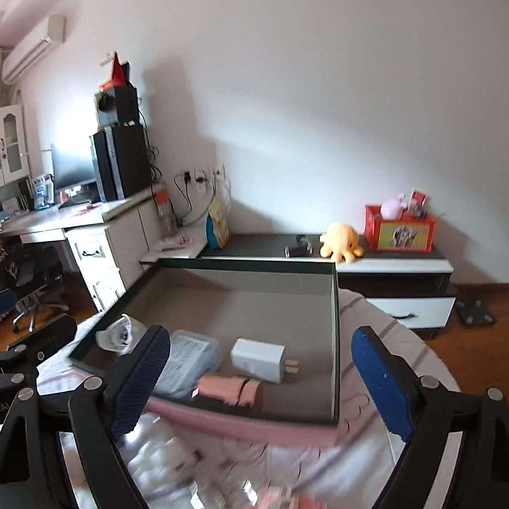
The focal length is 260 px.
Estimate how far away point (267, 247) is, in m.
1.27
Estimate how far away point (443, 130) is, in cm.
98.9
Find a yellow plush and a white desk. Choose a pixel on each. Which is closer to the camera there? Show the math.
Yellow plush: at (340, 241), depth ≈ 107.3 cm
White desk: at (101, 232), depth ≈ 97.0 cm
Comparison: 97.0 < 107.3
Closer to the camera: white desk
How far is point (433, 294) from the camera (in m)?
0.99
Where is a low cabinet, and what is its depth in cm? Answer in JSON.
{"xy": [392, 267], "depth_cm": 101.5}
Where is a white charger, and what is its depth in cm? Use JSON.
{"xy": [259, 358], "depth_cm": 23.8}
